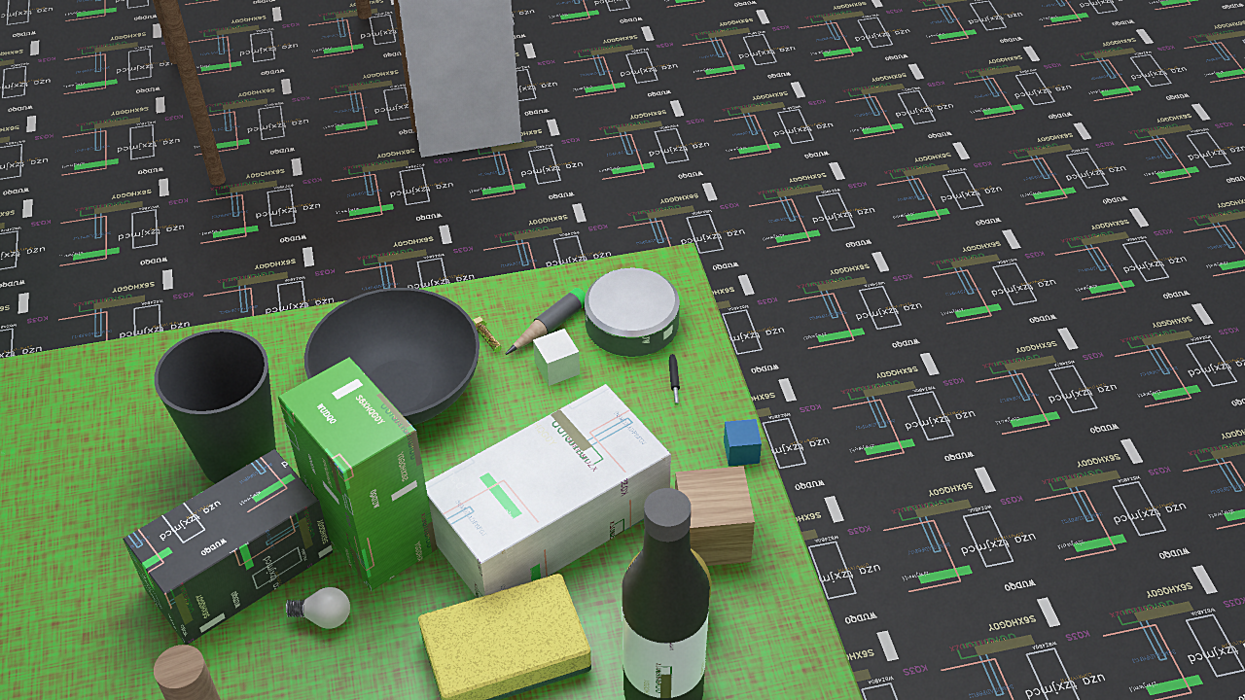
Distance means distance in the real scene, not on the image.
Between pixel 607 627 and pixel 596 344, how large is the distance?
0.288 metres

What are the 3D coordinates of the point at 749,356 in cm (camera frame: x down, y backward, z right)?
(1.0, -248.4, 20.5)

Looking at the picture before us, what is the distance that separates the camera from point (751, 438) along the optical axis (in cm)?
127.2

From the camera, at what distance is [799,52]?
3012 millimetres

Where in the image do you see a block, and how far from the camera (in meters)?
[719,513], 1.188 meters

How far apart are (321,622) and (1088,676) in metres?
1.288

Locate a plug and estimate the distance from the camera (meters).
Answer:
[674, 377], 1.342 meters

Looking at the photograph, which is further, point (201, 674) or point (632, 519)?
point (632, 519)

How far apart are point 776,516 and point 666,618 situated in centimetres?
25.2

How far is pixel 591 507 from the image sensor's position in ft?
3.899

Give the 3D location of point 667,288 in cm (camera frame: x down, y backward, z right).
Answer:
(-5.5, -137.6, 4.1)

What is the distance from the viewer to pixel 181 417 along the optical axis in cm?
119.5

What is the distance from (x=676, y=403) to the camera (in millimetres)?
1327

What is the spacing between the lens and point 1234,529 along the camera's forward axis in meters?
2.251

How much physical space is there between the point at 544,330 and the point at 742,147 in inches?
59.93

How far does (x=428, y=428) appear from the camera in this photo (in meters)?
1.317

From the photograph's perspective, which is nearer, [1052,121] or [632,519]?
[632,519]

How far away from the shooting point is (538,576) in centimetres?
120.5
